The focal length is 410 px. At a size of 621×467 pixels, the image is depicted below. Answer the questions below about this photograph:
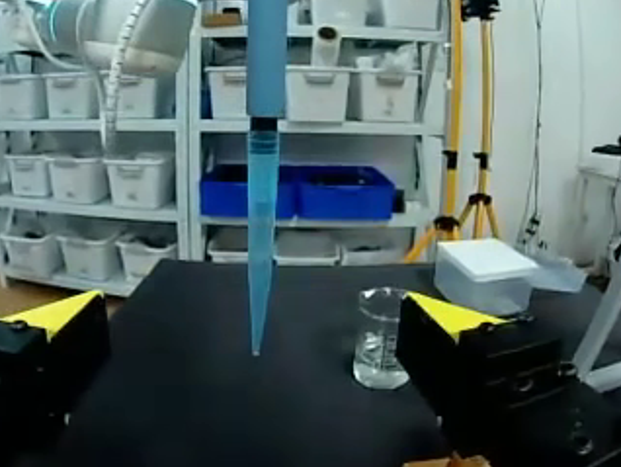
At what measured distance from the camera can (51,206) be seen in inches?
70.36

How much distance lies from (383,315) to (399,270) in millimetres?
295

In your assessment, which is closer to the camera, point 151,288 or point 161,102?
point 151,288

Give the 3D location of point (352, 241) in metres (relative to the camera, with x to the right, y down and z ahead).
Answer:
(0.226, 0.045, 2.218)

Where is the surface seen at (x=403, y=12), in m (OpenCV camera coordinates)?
(0.438, -0.945, 1.599)

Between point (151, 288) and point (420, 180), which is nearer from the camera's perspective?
point (151, 288)

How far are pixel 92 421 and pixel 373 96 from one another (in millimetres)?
1647

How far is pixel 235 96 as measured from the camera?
1696 millimetres

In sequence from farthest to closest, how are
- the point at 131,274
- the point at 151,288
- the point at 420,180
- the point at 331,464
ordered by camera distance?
the point at 420,180, the point at 131,274, the point at 151,288, the point at 331,464

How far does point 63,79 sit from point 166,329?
1772mm

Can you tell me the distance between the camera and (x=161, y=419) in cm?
31.2

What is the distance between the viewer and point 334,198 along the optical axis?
1.757m

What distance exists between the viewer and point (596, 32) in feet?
7.019

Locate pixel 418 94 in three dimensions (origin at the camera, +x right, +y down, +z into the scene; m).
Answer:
(0.590, -0.709, 2.047)

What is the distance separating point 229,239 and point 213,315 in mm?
1609

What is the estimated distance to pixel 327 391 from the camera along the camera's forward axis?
37.1 centimetres

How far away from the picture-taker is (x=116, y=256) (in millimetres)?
2011

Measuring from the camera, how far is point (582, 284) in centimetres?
50.6

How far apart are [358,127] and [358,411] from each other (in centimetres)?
150.9

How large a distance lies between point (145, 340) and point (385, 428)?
0.891 feet

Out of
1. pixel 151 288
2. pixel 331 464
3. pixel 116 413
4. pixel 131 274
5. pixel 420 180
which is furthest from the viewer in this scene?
pixel 420 180

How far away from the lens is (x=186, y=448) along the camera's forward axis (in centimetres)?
28.4

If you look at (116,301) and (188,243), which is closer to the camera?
(188,243)
